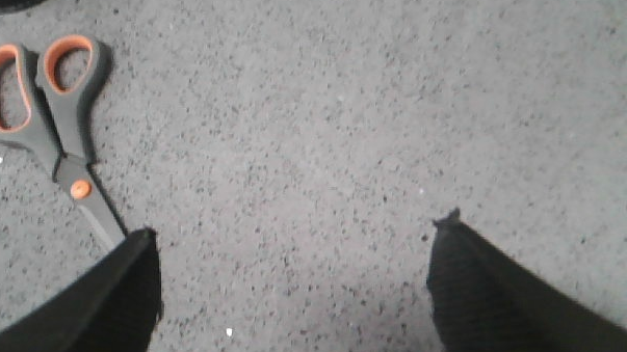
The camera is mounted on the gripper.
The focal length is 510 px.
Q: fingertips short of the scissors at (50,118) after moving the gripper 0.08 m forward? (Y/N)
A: Y
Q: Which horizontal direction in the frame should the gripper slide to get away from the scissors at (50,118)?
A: right
